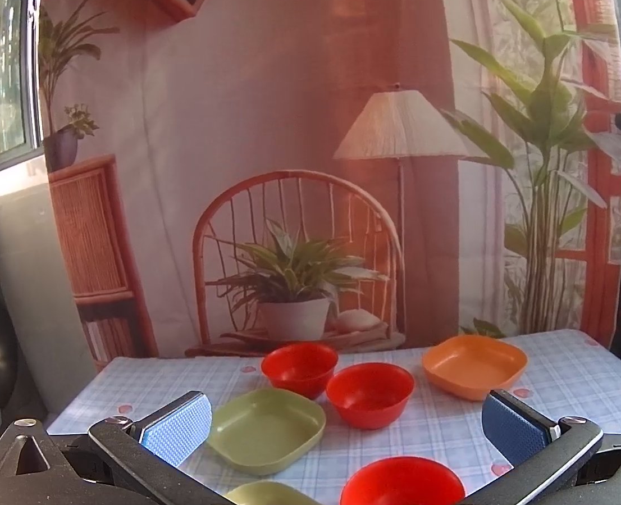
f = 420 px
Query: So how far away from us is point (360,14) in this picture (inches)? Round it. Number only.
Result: 27
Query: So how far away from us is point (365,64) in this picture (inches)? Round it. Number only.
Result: 28
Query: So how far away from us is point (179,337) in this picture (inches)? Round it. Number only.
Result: 35
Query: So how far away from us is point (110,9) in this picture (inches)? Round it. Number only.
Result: 28
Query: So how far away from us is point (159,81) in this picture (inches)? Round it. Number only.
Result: 29
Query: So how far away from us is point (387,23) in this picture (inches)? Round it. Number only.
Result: 27
